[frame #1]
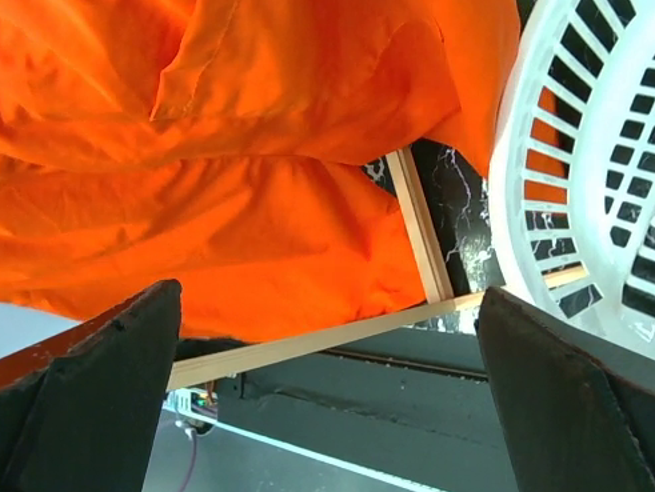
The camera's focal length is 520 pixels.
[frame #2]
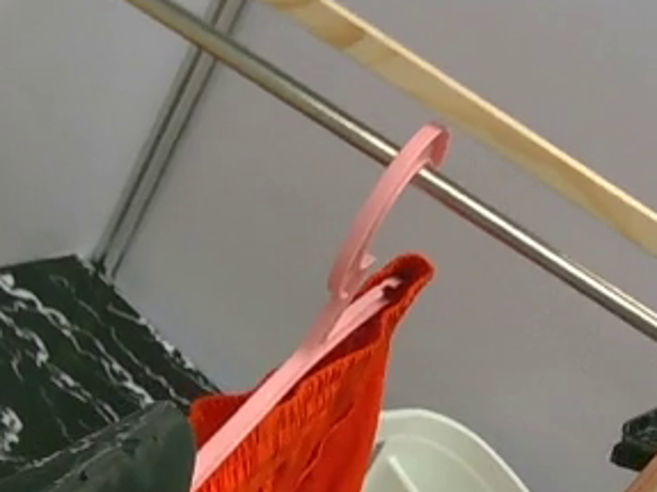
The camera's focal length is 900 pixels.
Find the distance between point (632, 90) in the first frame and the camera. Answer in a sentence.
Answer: Point (632, 90) in the first frame sits 16.7 inches from the camera.
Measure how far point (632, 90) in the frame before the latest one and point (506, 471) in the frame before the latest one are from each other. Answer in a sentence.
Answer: Point (632, 90) in the frame before the latest one and point (506, 471) in the frame before the latest one sit about 14.2 inches from each other.
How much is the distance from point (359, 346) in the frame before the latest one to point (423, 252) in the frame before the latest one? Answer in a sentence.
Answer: The distance separating point (359, 346) in the frame before the latest one and point (423, 252) in the frame before the latest one is roughly 6.1 inches.
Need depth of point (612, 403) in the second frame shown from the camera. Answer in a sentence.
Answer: The camera sees point (612, 403) in the second frame shown at a depth of 35.7 inches.
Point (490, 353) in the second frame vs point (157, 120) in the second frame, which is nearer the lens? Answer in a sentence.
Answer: Looking at point (490, 353) in the second frame and point (157, 120) in the second frame, the camera sits closer to point (490, 353) in the second frame.
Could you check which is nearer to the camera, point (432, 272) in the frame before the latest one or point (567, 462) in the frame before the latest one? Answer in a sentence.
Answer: Of point (567, 462) in the frame before the latest one and point (432, 272) in the frame before the latest one, the one nearer the lens is point (567, 462) in the frame before the latest one.
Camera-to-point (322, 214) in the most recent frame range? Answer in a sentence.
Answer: From where the picture was taken, point (322, 214) in the most recent frame is about 41.6 inches away.
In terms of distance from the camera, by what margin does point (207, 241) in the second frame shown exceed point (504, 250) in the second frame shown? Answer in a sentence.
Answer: Subtracting the depth of point (504, 250) in the second frame shown from that of point (207, 241) in the second frame shown gives 7.9 inches.
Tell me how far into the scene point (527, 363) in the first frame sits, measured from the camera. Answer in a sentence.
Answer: From the lens, point (527, 363) in the first frame is about 4.4 inches away.
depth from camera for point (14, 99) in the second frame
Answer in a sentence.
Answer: The depth at point (14, 99) in the second frame is 37.2 inches.
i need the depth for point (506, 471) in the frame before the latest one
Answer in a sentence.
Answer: The distance from the camera to point (506, 471) in the frame before the latest one is 19.7 inches.
